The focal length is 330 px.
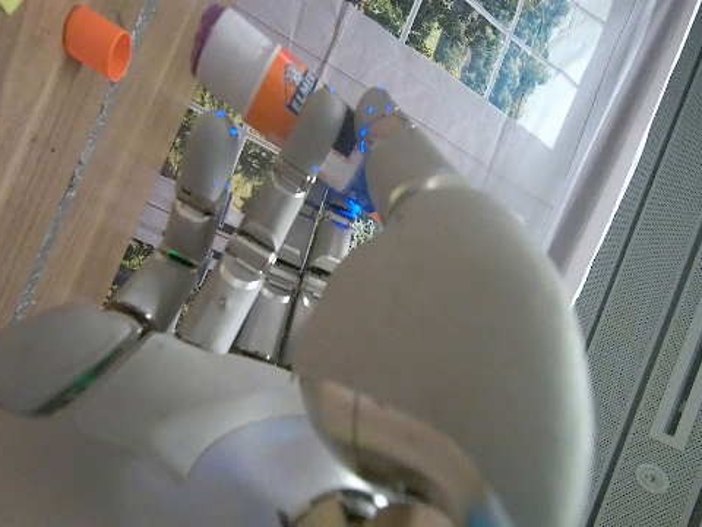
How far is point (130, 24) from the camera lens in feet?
0.746

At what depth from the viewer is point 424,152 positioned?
0.303ft

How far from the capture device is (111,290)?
0.455m

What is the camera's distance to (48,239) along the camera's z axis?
0.745ft

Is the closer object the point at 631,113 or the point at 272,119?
the point at 272,119

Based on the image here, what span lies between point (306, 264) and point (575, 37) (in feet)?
2.851

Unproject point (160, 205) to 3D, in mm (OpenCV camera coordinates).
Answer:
(-294, -82, 473)

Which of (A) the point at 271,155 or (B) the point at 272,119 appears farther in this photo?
(A) the point at 271,155

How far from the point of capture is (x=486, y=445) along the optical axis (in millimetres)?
51

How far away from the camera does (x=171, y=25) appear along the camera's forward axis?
0.300 metres

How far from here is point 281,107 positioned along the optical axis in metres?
0.117

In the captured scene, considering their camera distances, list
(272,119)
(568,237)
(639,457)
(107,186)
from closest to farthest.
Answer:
(272,119)
(107,186)
(568,237)
(639,457)

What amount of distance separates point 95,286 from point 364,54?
0.536 m

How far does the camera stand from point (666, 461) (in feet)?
3.369

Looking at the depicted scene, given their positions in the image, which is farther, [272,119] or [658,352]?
[658,352]

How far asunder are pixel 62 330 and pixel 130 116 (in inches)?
12.21

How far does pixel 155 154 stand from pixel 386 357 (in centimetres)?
46.9

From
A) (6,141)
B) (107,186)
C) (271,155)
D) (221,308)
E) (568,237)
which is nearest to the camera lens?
(221,308)

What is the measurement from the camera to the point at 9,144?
0.502 feet

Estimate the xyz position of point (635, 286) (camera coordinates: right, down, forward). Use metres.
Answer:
(0.965, 0.075, 1.249)

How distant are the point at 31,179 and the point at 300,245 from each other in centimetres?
18.7

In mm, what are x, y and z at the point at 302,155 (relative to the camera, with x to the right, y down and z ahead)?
(-17, -33, 110)

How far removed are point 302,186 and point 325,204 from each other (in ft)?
0.075
